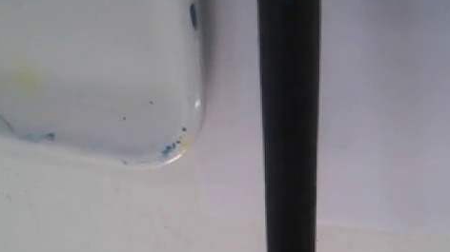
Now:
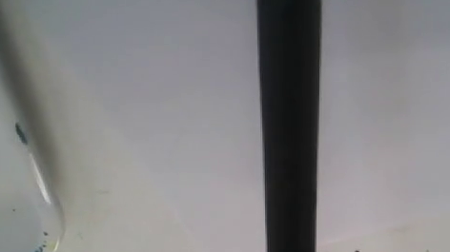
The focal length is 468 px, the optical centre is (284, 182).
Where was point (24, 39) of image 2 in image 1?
out of view
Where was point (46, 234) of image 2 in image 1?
[184, 129]
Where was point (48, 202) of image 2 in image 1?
[197, 97]
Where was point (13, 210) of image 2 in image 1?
[153, 101]
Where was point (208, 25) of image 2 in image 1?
out of view
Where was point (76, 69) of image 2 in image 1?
out of view
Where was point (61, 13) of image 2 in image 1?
out of view
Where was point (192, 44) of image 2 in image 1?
out of view
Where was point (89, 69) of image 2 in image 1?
out of view
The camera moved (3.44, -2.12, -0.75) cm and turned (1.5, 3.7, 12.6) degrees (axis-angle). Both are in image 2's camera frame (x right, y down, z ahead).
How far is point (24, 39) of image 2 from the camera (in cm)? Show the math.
Same point in image 1: out of view, so can't triangulate
Depth by eye ≈ 13.3 cm
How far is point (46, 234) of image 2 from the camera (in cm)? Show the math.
Same point in image 1: (184, 129)
Lens distortion: small
With the camera's turn undone = (184, 129) rotated by (-1.5, -3.7, -12.6) degrees = (144, 167)
Parallax in x = 144 - 46 = 98 px
Pixels from centre = 144 - 284 = -140 px
Depth = (focal length × move right - pixels from centre × move ahead) / parallax = (468 × 3.44 - (-140) × (-0.75)) / 98 = (1609.92 - 105) / 98 = 1504.92 / 98 = 15.4 cm
